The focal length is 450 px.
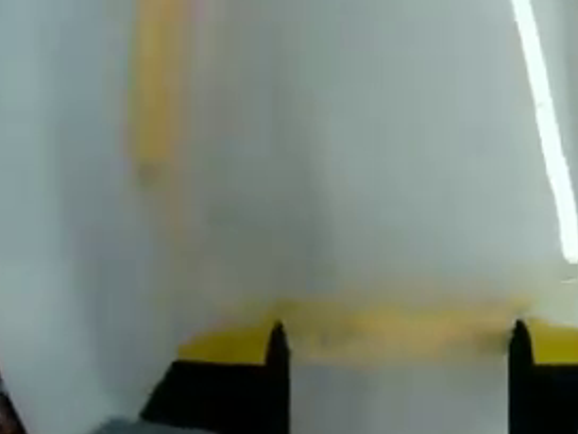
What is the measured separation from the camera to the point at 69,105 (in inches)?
5.48

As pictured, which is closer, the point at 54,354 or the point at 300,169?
the point at 300,169

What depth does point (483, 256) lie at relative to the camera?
0.375 feet

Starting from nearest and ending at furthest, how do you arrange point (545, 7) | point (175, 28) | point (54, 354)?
point (545, 7), point (175, 28), point (54, 354)

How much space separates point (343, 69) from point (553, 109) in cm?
6.0

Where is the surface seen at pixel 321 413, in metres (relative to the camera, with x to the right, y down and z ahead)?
(0.007, 0.063, 0.133)

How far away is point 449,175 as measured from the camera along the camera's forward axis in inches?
4.47

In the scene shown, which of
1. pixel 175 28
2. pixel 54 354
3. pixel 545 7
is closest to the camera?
pixel 545 7

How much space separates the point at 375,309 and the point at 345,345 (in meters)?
0.015

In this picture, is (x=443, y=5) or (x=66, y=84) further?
(x=66, y=84)

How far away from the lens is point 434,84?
0.364 feet

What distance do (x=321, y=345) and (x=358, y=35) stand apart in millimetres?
89

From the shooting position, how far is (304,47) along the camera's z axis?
118 mm

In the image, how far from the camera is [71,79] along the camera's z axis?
0.452ft

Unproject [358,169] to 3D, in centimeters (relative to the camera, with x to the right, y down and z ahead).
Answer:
(1.9, -1.3, 11.9)

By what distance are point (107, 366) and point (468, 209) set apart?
0.444 ft

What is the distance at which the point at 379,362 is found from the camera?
4.95 inches

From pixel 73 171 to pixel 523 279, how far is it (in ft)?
0.479

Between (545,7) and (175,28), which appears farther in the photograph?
(175,28)

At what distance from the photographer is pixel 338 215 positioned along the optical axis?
0.400 feet

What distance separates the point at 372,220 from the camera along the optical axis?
0.393 ft

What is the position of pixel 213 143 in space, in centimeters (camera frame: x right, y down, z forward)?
(-2.2, -2.0, 12.8)

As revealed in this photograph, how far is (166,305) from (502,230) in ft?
0.340
